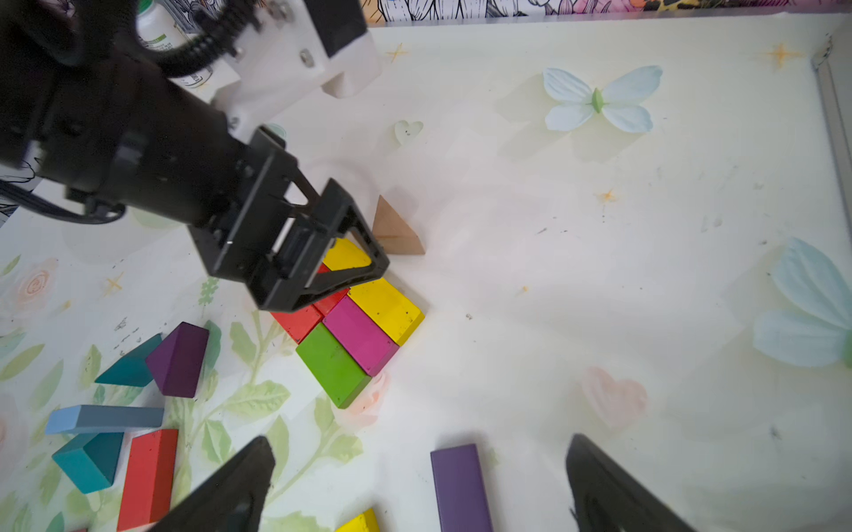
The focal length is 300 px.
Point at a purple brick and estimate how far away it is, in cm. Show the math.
Location: (461, 488)
Edge pixels: (435, 495), (484, 487)
Apparent size = sqrt((484 - 435)^2 + (495 - 487)^2) = 50 px
Real size: about 3.0 cm
Depth = focal length * real size / apparent size = 300 * 3.0 / 50 = 18.0 cm
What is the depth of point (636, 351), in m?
0.200
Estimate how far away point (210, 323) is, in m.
0.292
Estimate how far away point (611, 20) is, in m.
0.324
